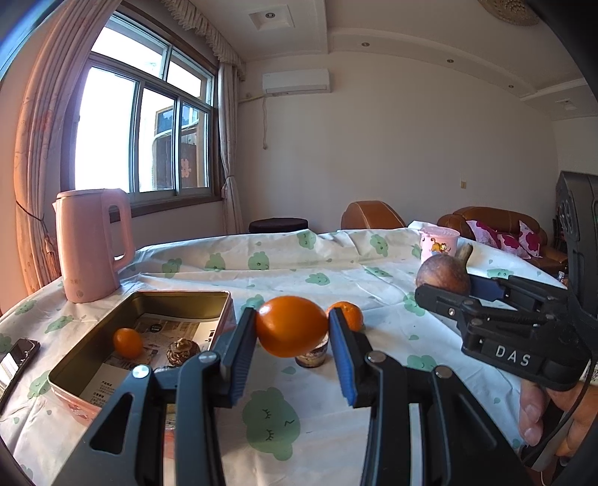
Operator: At what distance from the camera does pixel (452, 329) appear?
[A] 0.23 m
[B] 0.14 m
[C] 0.36 m
[D] 0.58 m
Robot: [A] 0.23 m
Operator: How far is the brown ridged fruit @ (182, 350) from where the picture was taken?
[A] 0.13 m
[B] 0.19 m
Robot: [B] 0.19 m
Operator: i need the depth for pixel (329, 142)
[A] 1.38 m
[B] 0.48 m
[C] 0.81 m
[D] 2.34 m
Robot: [D] 2.34 m
Operator: Work out how far pixel (154, 210) is from the brown ridged fruit @ (182, 350).
[A] 3.22 m
[B] 1.51 m
[C] 6.86 m
Robot: [B] 1.51 m
Operator: If I'm looking through this camera, how far away is pixel (336, 175)?
[A] 5.14 m
[B] 2.44 m
Robot: [B] 2.44 m
Operator: Distance of pixel (460, 160) from the lens?
[A] 2.08 m
[B] 0.61 m
[C] 3.87 m
[D] 1.12 m
Robot: [A] 2.08 m
Operator: Need the camera-distance difference: pixel (154, 210) minus pixel (281, 237).
[A] 0.44 m
[B] 1.67 m
[C] 3.25 m
[D] 0.85 m
Robot: [D] 0.85 m
